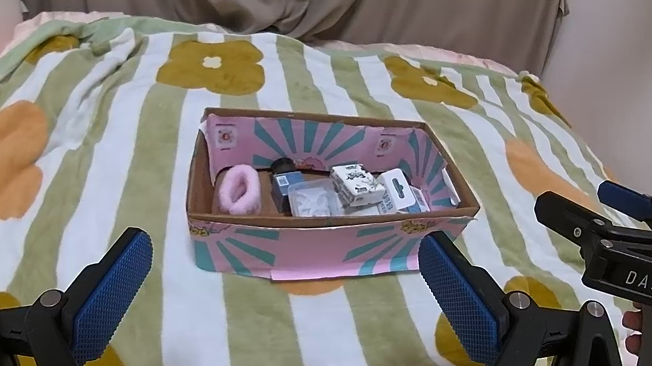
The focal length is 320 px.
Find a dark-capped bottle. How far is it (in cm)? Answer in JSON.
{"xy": [284, 168], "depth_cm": 42.8}
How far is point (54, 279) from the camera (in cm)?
27.0
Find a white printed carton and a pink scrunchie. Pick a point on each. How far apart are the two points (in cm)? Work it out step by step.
White printed carton: at (356, 183), depth ~ 37.5 cm
Pink scrunchie: at (239, 190), depth ~ 36.7 cm
Difference across the image ~ 14.0 cm
Depth difference = 37.5 - 36.7 = 0.8 cm
Straight-line distance = sqrt(difference across the image**2 + depth difference**2) = sqrt(14.0**2 + 0.8**2) = 14.0 cm
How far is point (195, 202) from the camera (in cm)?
29.5
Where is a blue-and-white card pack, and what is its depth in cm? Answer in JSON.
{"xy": [406, 192], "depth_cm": 36.8}
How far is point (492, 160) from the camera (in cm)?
51.0
